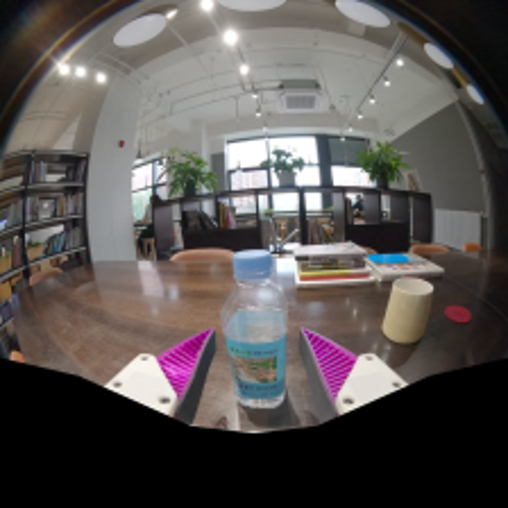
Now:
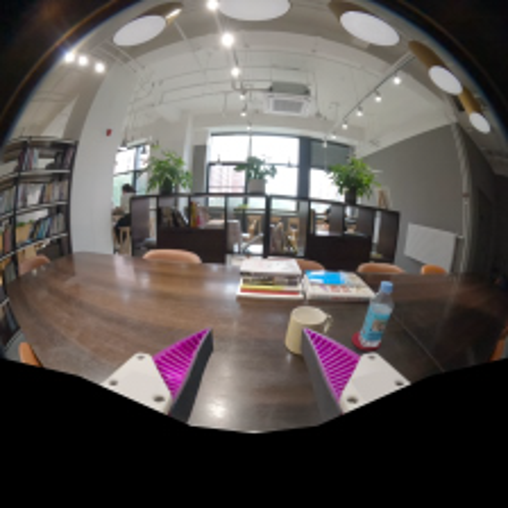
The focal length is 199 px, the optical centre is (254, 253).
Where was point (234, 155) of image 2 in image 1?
[253, 160]
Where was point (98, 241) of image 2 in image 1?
[120, 253]
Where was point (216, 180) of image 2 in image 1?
[238, 187]
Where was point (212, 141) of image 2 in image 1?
[228, 149]
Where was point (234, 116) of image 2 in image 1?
[248, 120]
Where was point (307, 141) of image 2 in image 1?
[324, 139]
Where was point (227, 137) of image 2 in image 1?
[244, 142]
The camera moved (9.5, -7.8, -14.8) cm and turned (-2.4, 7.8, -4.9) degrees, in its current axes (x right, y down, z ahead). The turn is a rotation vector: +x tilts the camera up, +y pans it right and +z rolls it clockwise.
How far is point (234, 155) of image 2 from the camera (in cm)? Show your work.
Match in image 1: (253, 160)
Lens distortion: too large to triangulate
Depth by eye ≈ 586.3 cm
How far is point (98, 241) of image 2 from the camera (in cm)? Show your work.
Match in image 1: (120, 253)
Lens distortion: too large to triangulate
Depth by eye ≈ 236.7 cm
